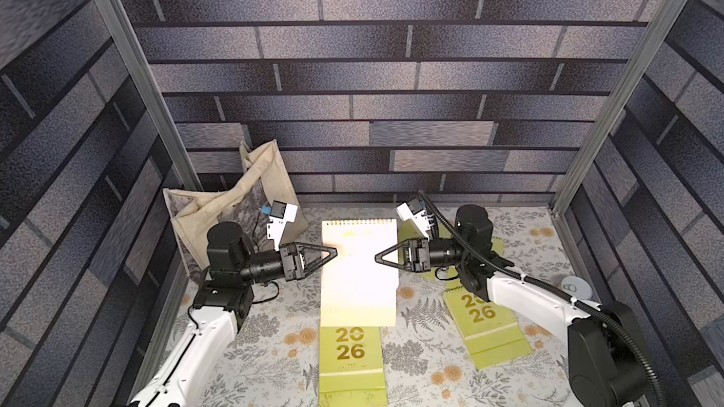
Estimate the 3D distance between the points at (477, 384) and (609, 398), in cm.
43.3
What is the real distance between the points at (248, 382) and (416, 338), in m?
0.418
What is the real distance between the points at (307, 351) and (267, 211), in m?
0.406
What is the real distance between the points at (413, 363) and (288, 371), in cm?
30.2
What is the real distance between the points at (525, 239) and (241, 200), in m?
0.838
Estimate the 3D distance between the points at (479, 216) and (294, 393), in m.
0.573
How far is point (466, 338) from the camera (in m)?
0.931
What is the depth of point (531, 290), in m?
0.586
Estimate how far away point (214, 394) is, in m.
0.855
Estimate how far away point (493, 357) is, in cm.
91.3
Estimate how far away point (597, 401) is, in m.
0.483
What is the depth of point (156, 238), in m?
1.013
